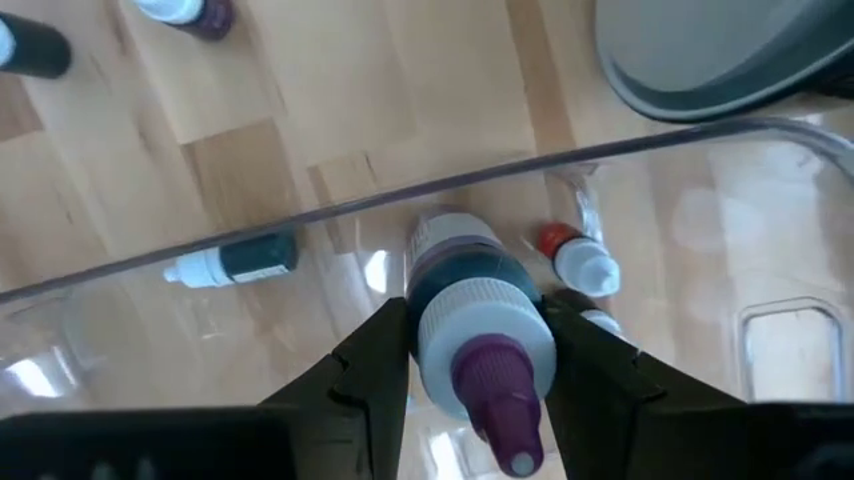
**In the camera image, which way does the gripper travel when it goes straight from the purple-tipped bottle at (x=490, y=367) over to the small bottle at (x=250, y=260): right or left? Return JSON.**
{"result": "left"}

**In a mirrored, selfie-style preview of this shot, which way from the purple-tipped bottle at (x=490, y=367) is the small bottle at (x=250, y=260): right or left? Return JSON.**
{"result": "right"}

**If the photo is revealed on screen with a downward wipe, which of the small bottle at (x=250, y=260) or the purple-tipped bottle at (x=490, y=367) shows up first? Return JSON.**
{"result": "the small bottle"}

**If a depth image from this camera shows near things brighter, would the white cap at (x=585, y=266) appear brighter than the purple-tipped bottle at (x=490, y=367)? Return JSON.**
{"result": "no"}

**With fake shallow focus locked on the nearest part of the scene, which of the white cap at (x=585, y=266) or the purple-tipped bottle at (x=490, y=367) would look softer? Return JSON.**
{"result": "the white cap"}

